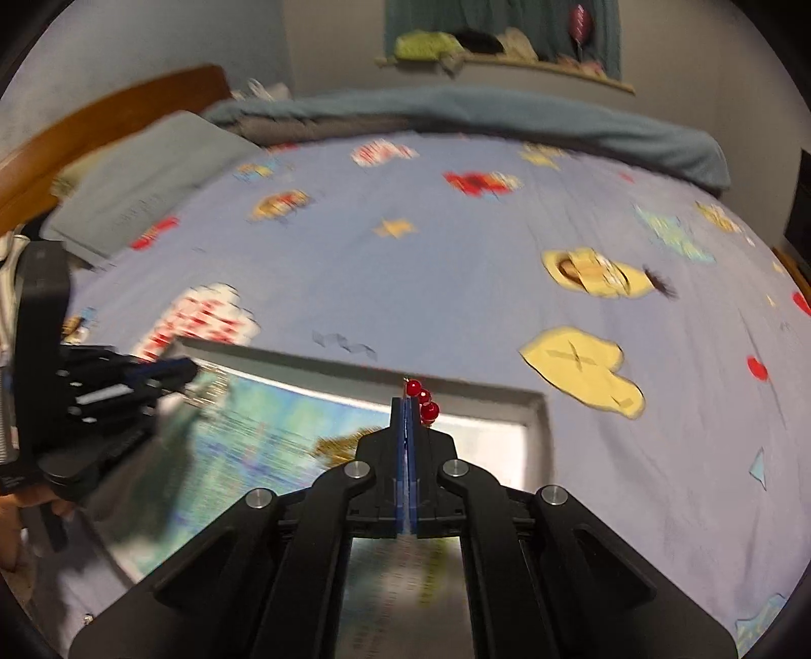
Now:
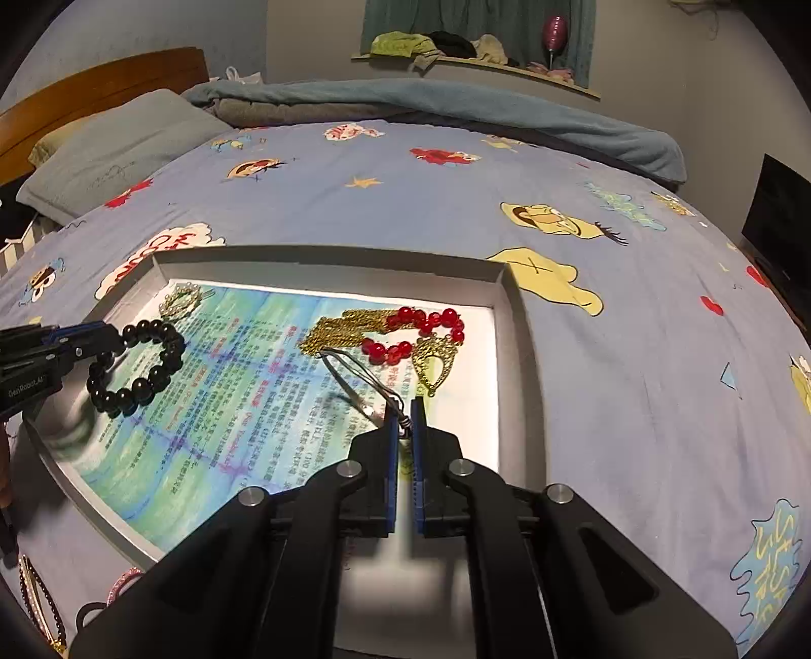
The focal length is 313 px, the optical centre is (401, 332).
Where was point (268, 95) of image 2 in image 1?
[293, 111]
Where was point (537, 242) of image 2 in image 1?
[581, 313]
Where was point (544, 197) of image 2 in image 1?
[590, 238]
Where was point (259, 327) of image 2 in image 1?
[288, 439]
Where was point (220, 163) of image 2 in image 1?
[247, 197]
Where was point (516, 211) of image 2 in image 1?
[560, 263]
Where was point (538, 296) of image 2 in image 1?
[575, 399]
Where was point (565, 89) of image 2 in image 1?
[599, 84]
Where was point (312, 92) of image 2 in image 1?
[339, 106]
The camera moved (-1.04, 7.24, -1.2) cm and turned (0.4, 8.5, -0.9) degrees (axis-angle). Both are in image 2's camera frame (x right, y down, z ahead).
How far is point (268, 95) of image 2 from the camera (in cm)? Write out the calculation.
Match in image 1: (293, 111)
Lens distortion: too large to triangulate
Depth ≈ 76.4 cm
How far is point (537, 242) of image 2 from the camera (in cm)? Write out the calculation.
Match in image 1: (581, 313)
Lens distortion: too large to triangulate
Depth ≈ 27.2 cm
